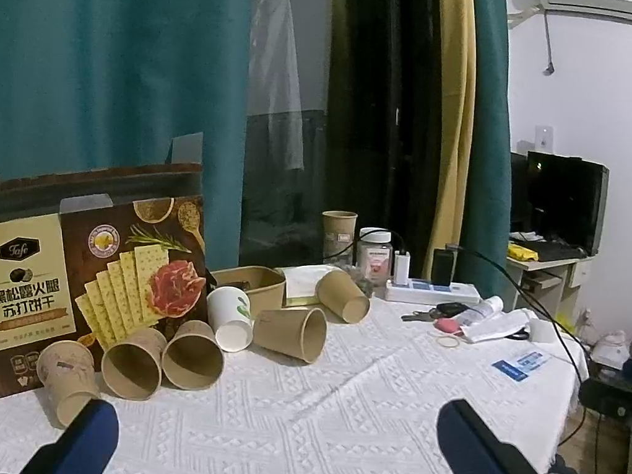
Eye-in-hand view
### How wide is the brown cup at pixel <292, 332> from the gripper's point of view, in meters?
Somewhere near 0.062 m.

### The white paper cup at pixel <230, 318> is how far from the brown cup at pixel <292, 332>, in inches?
I get 3.6 in.

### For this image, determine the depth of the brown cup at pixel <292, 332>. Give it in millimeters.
Maybe 487 mm.

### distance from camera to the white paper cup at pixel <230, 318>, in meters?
Looks like 0.522 m.

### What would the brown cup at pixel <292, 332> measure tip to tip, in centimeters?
Approximately 10.2 cm.

